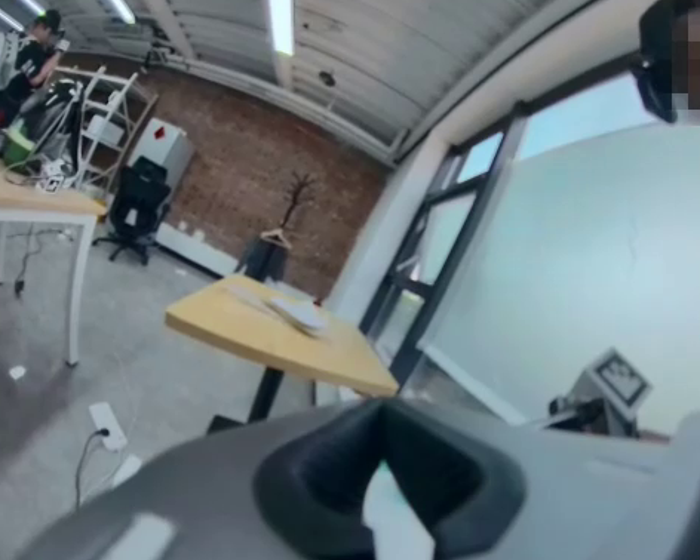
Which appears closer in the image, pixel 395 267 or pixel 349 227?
pixel 395 267

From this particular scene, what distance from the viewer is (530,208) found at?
87.6 centimetres

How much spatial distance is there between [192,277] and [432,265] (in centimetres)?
272.3

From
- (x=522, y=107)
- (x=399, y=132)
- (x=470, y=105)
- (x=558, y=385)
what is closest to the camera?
(x=558, y=385)

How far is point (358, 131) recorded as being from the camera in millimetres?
2495

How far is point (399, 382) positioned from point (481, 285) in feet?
2.318

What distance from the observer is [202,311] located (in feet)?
1.654

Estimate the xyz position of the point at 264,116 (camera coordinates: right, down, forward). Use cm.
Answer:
(-124.0, -227.6, 269.4)

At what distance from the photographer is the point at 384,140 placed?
9.467 ft

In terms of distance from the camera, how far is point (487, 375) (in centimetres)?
78.5

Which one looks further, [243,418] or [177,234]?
[177,234]

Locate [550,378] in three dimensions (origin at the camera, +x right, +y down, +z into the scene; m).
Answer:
(0.668, 0.334, 0.533)

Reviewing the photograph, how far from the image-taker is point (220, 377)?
128.1 centimetres

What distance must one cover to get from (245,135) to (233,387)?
10.155ft

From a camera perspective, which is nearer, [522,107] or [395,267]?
[522,107]

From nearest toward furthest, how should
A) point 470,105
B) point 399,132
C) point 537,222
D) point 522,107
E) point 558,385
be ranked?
point 558,385 → point 537,222 → point 522,107 → point 470,105 → point 399,132

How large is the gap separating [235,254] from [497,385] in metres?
3.152

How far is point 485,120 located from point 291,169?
2.378m

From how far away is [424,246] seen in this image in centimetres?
195.1

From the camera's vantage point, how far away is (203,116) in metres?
2.545

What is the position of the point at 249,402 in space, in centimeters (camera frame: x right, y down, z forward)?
(-61.7, 72.4, 120.3)

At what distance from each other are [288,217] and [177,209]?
5.429ft

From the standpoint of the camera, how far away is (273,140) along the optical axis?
2770mm
